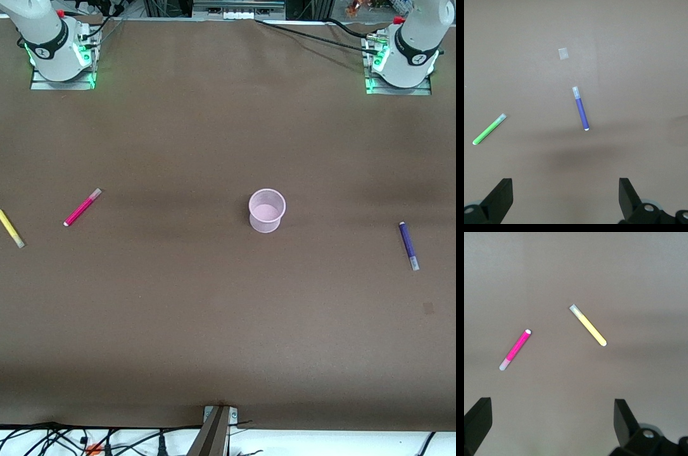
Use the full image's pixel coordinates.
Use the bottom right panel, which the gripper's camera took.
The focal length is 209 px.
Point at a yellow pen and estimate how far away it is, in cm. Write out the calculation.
Location: (587, 325)
Opposite edges: (571, 305), (605, 345)
Apparent size = √((605 − 571)² + (345 − 305)²) = 52 px
Physical size ≈ 13.5 cm
Depth = focal length × physical size ÷ apparent size = 209 × 13.5 ÷ 52 = 54.3 cm
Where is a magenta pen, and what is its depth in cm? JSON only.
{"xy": [515, 349], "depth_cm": 53.7}
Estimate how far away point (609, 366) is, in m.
0.553
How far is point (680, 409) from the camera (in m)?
0.585
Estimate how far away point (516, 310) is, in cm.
51.7
